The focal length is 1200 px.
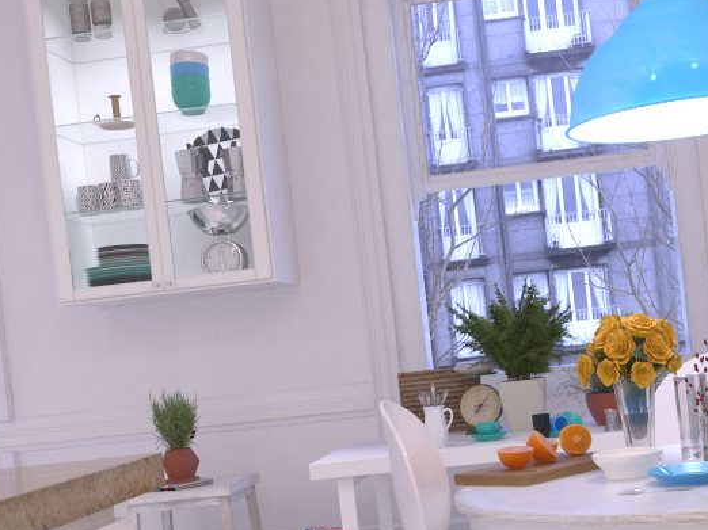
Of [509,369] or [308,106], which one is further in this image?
[308,106]

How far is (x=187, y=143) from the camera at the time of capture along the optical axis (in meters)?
4.47

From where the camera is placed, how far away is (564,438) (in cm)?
274

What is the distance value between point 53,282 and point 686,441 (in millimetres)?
3063

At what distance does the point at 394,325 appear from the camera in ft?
15.4

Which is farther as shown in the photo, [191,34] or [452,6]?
[452,6]

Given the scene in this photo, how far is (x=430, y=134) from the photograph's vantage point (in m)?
4.86

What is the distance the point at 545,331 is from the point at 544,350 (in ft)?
0.22

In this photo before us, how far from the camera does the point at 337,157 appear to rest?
4779 mm

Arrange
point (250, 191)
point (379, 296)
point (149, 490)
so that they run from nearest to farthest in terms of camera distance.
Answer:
point (149, 490) → point (250, 191) → point (379, 296)

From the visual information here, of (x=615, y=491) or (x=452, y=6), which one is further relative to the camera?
(x=452, y=6)

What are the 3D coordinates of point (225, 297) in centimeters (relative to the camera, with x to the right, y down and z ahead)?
(-50, 13, 483)

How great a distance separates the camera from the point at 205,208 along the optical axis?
4448 millimetres

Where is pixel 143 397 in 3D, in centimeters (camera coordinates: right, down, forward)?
(-84, 53, 487)

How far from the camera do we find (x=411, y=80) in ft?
16.0

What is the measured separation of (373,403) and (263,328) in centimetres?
53

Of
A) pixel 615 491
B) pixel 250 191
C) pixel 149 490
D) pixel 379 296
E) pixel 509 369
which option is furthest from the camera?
pixel 379 296

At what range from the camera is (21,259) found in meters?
4.99

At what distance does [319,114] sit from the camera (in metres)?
4.80

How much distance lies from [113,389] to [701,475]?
317 cm

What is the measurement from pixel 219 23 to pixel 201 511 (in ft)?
6.17

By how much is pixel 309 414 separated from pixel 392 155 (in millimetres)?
1067

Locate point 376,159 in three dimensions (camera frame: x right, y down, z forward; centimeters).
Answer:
(9, -41, 476)
